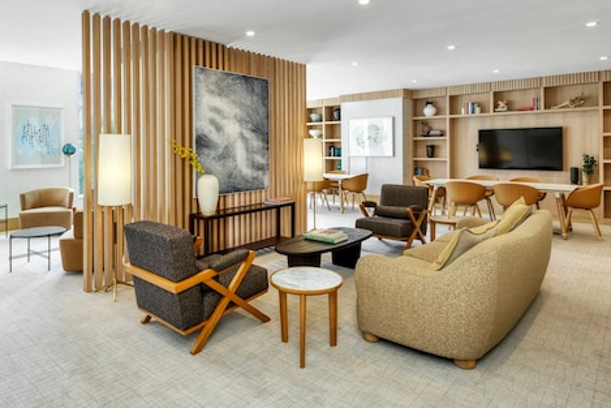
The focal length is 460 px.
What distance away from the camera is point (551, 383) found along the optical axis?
2756mm

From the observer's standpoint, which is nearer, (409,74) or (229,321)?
(229,321)

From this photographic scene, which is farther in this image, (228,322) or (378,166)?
(378,166)

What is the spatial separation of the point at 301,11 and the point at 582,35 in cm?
368

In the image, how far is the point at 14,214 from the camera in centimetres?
736

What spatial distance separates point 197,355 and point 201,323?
0.75ft

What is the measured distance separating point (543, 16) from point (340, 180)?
5.78 m

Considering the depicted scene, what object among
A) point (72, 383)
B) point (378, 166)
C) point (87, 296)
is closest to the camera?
point (72, 383)

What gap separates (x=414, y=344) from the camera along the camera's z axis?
3001 mm

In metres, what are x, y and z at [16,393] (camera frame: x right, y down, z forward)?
(-1.64, 1.07, 2.48)

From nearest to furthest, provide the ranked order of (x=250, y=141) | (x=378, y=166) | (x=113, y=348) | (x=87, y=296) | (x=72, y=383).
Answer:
1. (x=72, y=383)
2. (x=113, y=348)
3. (x=87, y=296)
4. (x=250, y=141)
5. (x=378, y=166)

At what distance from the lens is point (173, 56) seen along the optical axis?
200 inches

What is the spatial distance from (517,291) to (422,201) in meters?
3.42

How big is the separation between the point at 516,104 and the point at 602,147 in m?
1.77

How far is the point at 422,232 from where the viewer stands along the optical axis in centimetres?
672

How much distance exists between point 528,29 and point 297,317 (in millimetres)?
4313

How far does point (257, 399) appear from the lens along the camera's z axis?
2.49 metres

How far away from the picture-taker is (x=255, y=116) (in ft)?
20.1

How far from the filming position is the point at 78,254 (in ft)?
15.9

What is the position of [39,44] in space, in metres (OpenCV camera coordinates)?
(-3.35, -2.00, 5.49)

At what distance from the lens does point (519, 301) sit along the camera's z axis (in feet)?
10.7

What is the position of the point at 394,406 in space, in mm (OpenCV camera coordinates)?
(464, 1070, 2475)

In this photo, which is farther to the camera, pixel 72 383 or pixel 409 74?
pixel 409 74
